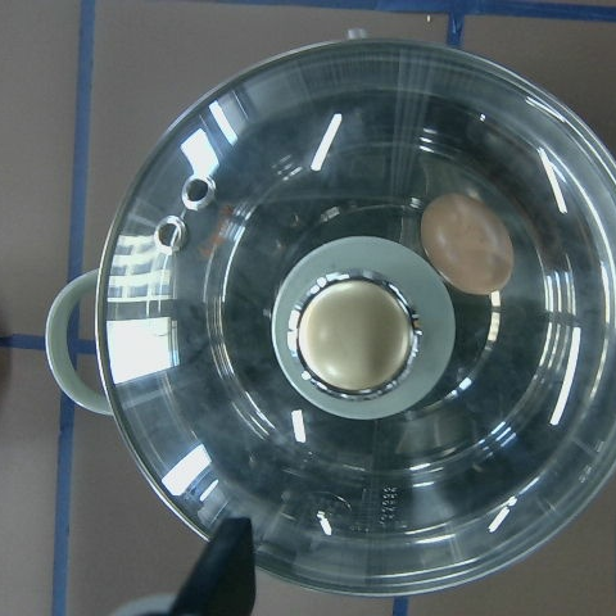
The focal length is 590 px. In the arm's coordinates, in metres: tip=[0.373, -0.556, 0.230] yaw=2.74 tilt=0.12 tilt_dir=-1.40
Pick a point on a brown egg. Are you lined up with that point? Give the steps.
Brown egg: pixel (466, 240)
Going straight down, the gripper lands at: (428, 402)
Gap right in the picture ~ 0.020 m
Gap up in the picture ~ 0.093 m
Picture right, in the arm's axes = (cos(yaw), sin(yaw)) = (cos(2.74), sin(2.74)) = (-0.920, 0.391)
Picture up, in the arm's axes = (-sin(yaw), cos(yaw)) = (-0.391, -0.920)
Move = gap right * picture right + gap up * picture up = 0.020 * (-0.920, 0.391) + 0.093 * (-0.391, -0.920) = (-0.055, -0.078) m
Goal = tip + move = (0.373, -0.556) + (-0.055, -0.078) = (0.318, -0.634) m
Distance to move = sqrt((-0.055)**2 + (-0.078)**2) = 0.095 m
Lined up (within 0.02 m)? 0.095 >= 0.02, so no
